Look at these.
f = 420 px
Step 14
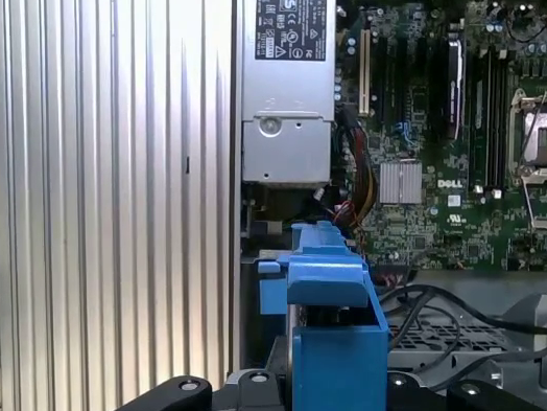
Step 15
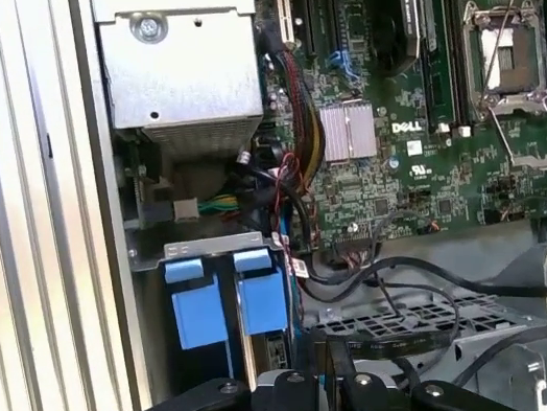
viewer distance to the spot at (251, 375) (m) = 0.195
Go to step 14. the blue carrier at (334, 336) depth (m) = 0.106
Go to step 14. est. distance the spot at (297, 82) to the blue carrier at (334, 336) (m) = 0.226
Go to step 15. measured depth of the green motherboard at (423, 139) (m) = 0.349
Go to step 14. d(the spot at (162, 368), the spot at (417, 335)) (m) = 0.281
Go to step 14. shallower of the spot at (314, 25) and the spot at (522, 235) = spot at (314, 25)
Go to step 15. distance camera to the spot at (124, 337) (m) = 0.172
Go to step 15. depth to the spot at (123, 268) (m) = 0.170
